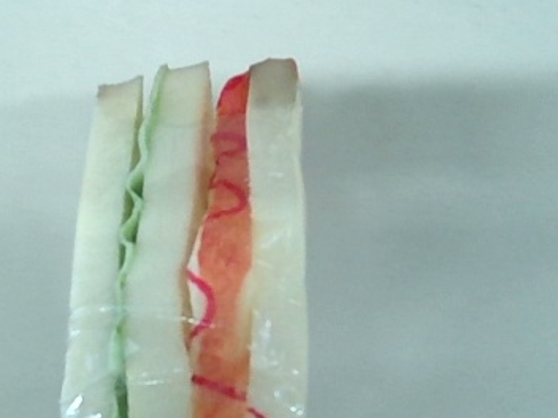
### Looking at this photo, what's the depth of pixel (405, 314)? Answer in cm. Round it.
Its depth is about 25 cm.

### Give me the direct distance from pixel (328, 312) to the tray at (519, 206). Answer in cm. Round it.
They're about 8 cm apart.

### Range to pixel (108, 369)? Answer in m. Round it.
Depth: 0.11 m.

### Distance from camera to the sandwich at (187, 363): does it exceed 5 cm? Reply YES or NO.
YES

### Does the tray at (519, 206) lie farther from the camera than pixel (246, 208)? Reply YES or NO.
YES

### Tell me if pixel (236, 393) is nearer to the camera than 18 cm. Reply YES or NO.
YES

